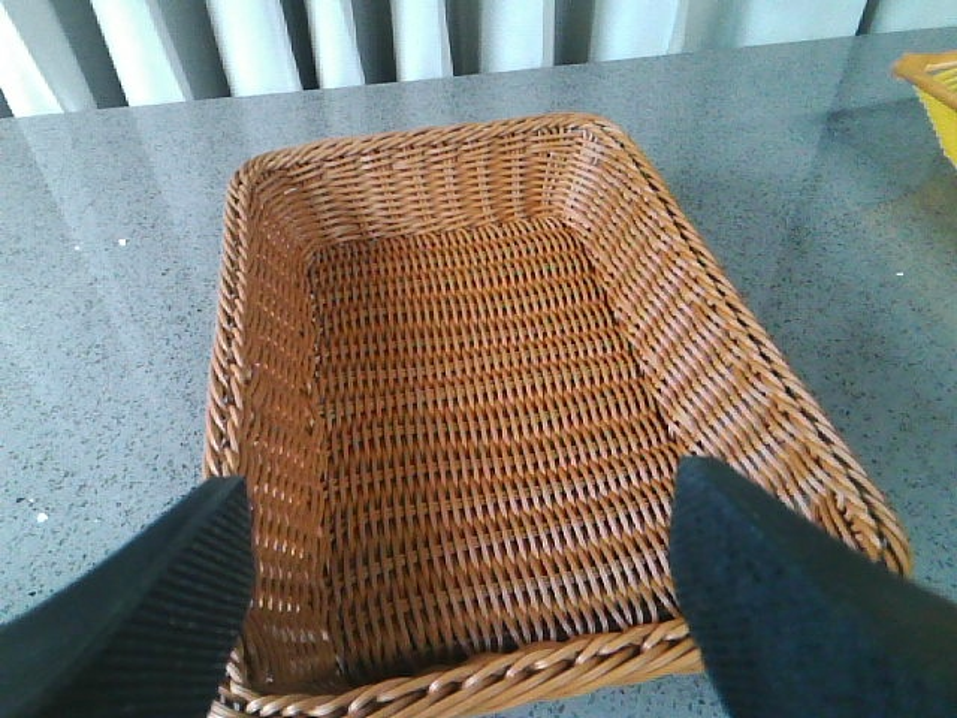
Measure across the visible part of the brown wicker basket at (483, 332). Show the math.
Physical size ≈ 23.8 cm
Opposite edges: (207, 448), (798, 382)
Apparent size = √((798 − 207)² + (448 − 382)²) = 595 px
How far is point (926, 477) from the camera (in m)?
0.346
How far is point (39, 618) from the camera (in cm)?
7.2
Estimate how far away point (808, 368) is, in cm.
39.7
